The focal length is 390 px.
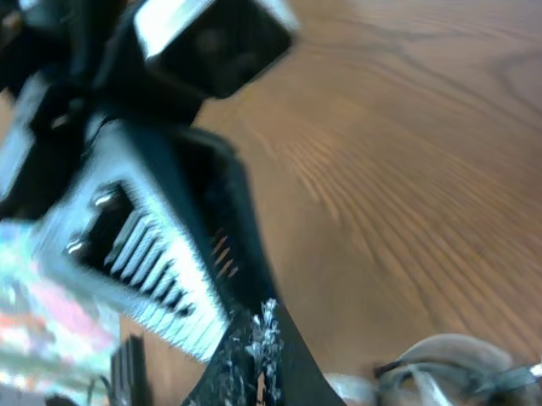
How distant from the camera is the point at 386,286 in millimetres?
398

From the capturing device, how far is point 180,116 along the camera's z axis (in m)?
0.172

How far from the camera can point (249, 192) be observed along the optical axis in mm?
167

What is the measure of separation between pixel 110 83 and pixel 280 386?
0.134m

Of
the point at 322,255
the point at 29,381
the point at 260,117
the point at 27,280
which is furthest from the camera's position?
the point at 29,381

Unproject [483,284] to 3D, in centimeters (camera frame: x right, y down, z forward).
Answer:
(17.8, 6.8, 33.7)

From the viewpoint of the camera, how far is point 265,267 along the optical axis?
0.144 metres

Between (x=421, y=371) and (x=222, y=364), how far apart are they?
31.9cm

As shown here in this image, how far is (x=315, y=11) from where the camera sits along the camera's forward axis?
2.848 ft

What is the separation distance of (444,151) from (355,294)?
183 mm

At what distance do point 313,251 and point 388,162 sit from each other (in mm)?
143

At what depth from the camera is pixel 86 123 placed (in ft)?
0.435

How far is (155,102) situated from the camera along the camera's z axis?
0.163 metres

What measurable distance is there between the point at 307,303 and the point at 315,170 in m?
0.205

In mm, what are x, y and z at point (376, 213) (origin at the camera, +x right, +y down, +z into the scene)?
(120, 12, 456)

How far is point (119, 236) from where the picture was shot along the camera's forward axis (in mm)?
133

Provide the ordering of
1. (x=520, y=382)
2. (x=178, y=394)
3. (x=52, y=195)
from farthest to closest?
(x=178, y=394)
(x=520, y=382)
(x=52, y=195)

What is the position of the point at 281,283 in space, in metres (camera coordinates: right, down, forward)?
(0.013, 0.103, 0.507)

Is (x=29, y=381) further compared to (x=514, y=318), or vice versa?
(x=29, y=381)

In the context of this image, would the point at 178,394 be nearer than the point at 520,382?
No

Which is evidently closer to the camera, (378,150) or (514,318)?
(514,318)

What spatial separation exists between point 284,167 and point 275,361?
577mm

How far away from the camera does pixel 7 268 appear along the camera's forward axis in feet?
3.024
